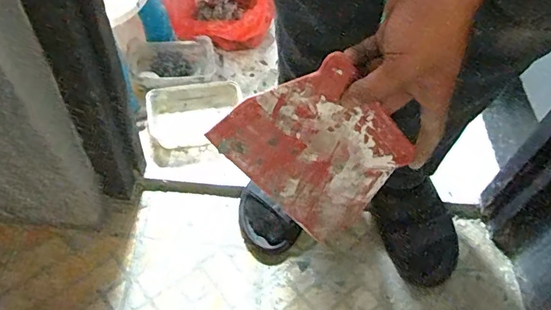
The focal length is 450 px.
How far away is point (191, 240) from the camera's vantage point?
75.4 centimetres

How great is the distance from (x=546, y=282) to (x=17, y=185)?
779 mm

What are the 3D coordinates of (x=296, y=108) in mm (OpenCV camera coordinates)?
(18, -39, 381)

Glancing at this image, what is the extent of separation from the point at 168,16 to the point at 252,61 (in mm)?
197

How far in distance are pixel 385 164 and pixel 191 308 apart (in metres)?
0.41

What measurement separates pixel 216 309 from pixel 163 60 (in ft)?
1.64

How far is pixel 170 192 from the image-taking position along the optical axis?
79.0cm

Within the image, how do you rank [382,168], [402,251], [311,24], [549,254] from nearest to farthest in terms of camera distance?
[382,168] → [311,24] → [549,254] → [402,251]

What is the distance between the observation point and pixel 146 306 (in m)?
0.68

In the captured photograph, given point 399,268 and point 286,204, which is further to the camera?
point 399,268

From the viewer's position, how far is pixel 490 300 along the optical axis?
72.5cm

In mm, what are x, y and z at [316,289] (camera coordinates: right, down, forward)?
(65, 213, 706)

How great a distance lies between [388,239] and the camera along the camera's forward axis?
2.537 feet

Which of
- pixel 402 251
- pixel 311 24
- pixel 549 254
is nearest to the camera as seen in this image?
pixel 311 24

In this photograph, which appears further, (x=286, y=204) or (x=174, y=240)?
(x=174, y=240)

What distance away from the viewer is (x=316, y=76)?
14.47 inches

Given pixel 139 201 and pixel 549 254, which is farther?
pixel 139 201

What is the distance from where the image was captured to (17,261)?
0.70m

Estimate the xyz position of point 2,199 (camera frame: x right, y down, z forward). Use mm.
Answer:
(-407, 67, 668)

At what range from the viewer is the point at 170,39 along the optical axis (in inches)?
37.31

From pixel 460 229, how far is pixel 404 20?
0.57 metres

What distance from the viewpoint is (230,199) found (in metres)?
0.79

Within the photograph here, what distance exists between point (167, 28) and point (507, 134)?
70.0 cm
